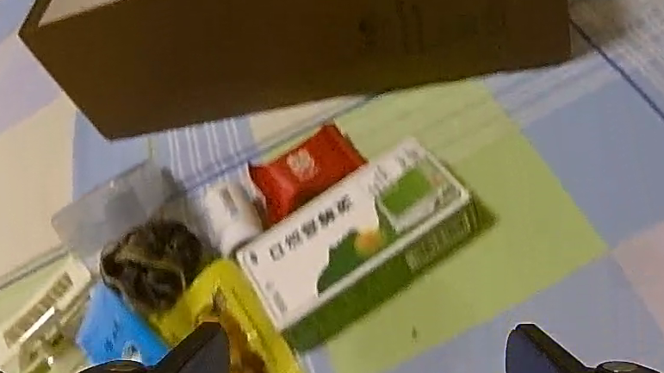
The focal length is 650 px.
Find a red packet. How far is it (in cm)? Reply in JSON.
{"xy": [306, 172], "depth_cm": 36.6}
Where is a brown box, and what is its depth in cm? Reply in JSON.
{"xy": [319, 34], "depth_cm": 37.5}
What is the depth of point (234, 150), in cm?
42.5
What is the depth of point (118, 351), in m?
0.333
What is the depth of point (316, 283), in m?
0.310
